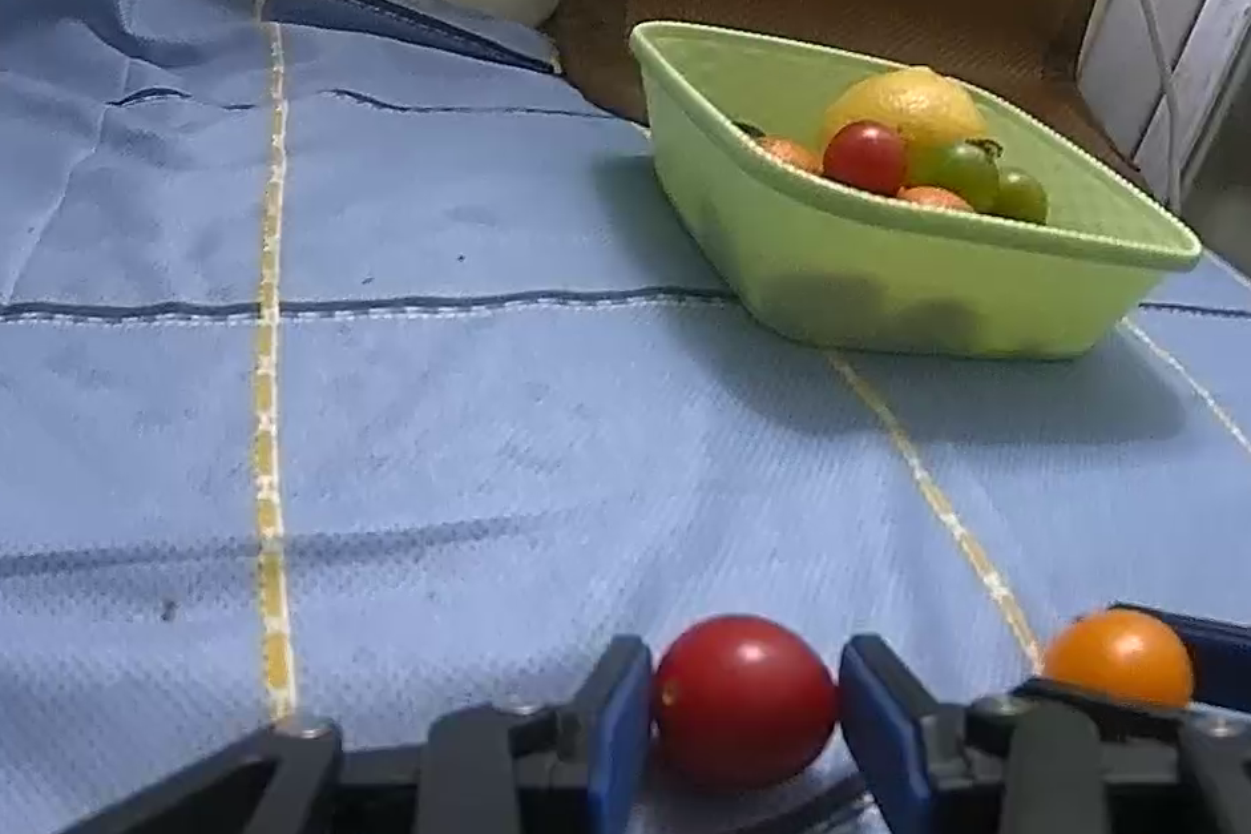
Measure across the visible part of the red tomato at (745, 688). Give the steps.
Actual span ≈ 2.7 cm
Edge pixels: (745, 616), (745, 789)
Apparent span = 789 - 616 = 173 px
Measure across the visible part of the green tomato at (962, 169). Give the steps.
Actual span ≈ 2.7 cm
Edge pixels: (920, 150), (996, 185)
Apparent span = √((996 - 920)² + (185 - 150)²) = 84 px
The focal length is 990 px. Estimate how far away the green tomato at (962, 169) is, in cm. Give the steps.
Depth = focal length × actual span / apparent span = 990 × 2.7 / 84 = 31.8 cm
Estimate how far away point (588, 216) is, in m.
0.32
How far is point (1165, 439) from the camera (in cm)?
30.7
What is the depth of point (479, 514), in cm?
19.1
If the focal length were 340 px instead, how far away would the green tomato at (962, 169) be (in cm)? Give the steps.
Depth = focal length × actual span / apparent span = 340 × 2.7 / 84 = 10.9 cm
